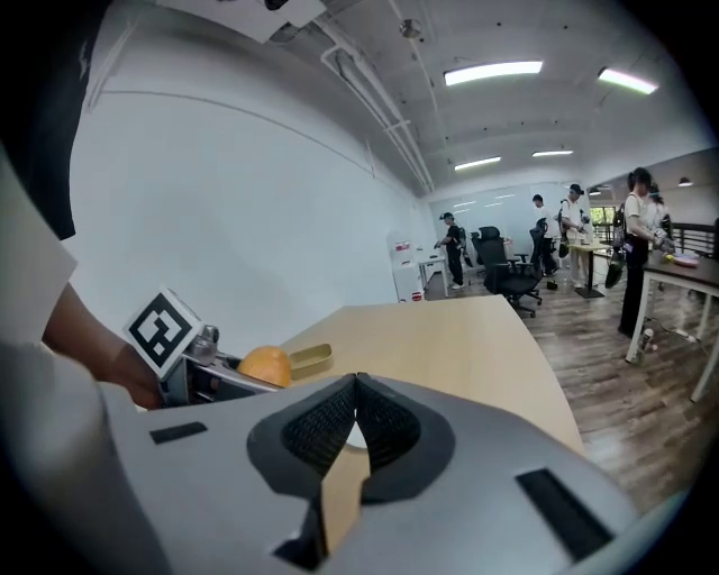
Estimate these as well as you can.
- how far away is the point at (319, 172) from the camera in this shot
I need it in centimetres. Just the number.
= 112
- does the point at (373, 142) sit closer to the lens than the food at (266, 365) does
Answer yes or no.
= no
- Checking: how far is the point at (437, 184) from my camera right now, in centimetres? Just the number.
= 418
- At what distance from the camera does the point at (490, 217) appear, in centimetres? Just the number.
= 376
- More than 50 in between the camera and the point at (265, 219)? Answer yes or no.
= no
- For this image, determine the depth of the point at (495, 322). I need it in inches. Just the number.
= 20
